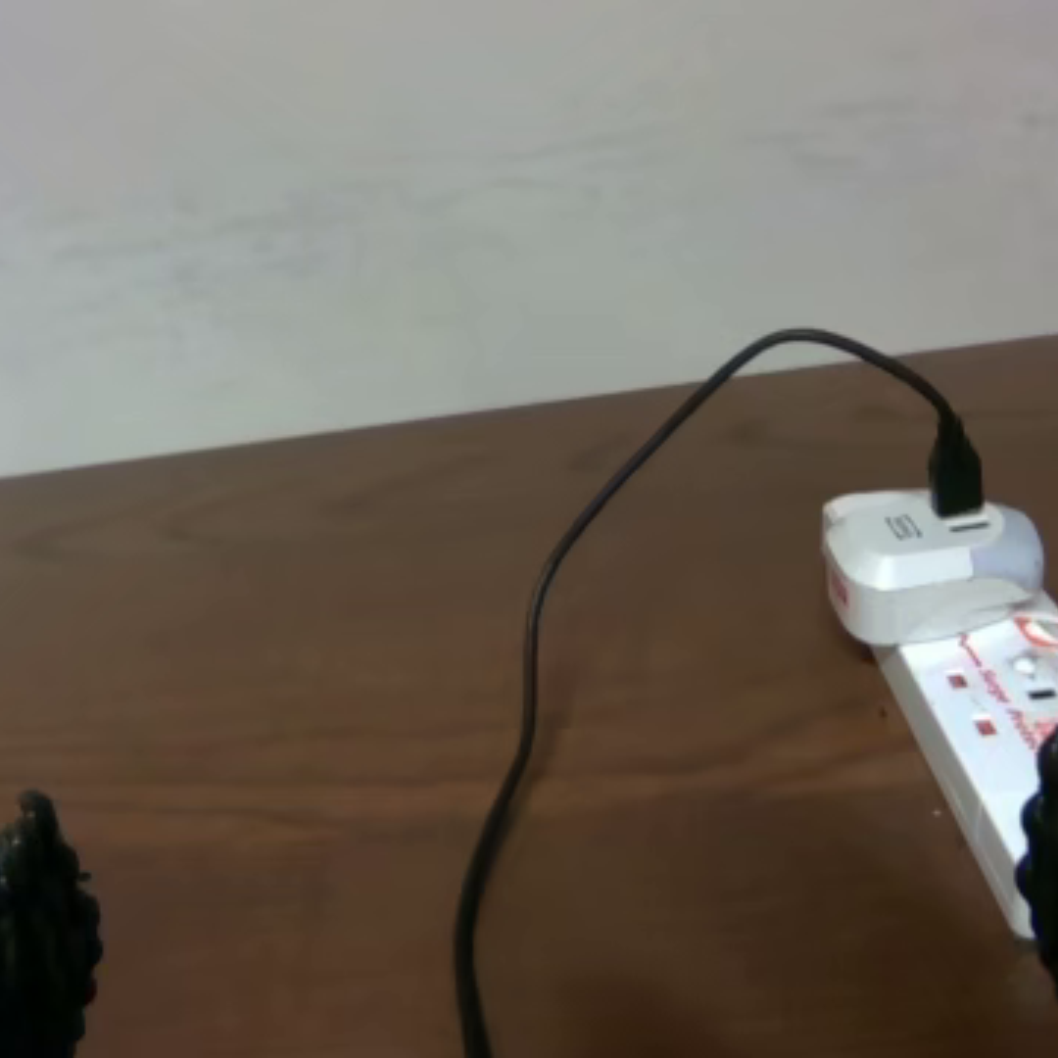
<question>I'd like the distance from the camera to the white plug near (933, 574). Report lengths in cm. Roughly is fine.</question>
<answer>32</answer>
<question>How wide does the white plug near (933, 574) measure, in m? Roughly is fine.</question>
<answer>0.04</answer>
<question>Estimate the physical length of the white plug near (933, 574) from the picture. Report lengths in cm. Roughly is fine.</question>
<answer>7</answer>
